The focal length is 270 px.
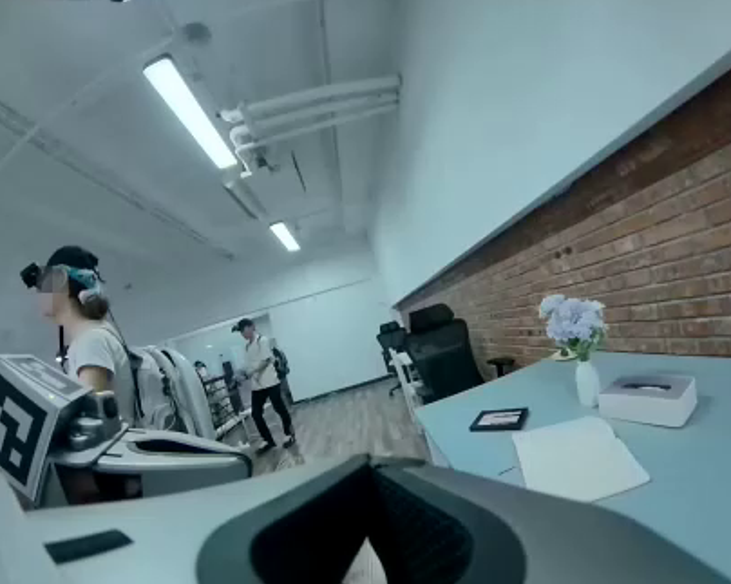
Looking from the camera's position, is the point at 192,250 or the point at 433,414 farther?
the point at 192,250

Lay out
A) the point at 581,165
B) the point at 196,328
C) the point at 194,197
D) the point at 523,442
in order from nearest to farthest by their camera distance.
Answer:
the point at 523,442, the point at 581,165, the point at 194,197, the point at 196,328

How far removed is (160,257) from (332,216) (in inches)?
121.42

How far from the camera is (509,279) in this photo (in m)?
1.474

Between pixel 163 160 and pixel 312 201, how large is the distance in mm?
1999

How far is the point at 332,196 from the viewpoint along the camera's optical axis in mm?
3861

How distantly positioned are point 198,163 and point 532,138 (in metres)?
3.048

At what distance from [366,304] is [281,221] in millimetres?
2317

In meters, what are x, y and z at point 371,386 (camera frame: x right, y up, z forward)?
(0.114, -1.719, 4.795)

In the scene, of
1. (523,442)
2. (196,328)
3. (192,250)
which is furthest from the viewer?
(196,328)

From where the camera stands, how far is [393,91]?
1.857m

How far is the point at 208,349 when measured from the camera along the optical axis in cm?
488.1

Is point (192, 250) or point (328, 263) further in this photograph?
point (328, 263)

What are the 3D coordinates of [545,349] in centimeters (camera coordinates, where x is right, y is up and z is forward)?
(94.6, -28.9, 125.5)

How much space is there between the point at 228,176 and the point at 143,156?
947 millimetres

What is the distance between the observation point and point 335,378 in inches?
193.54

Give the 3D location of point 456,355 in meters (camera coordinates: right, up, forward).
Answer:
(0.661, -0.451, 1.872)

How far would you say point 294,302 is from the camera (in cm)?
520.3

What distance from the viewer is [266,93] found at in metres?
2.005

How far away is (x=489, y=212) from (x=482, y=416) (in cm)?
97.9

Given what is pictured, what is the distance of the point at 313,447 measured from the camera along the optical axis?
2.695 meters

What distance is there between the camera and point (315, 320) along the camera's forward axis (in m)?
5.135
